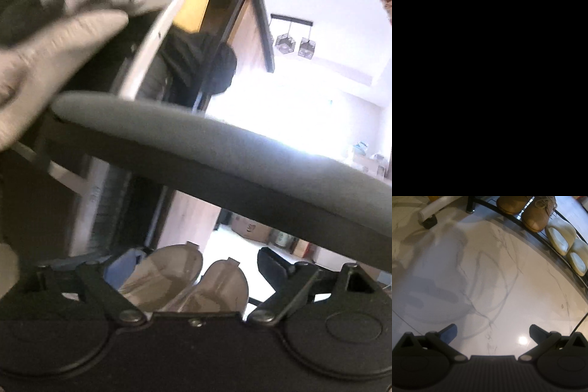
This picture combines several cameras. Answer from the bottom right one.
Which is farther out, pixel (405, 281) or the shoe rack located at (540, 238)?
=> the shoe rack located at (540, 238)
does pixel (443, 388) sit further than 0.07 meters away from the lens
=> no
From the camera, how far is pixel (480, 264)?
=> 0.257 meters
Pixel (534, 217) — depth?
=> 0.231 meters
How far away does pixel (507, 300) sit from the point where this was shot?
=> 0.257 meters
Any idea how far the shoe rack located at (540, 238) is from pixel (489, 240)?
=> 0.143 meters
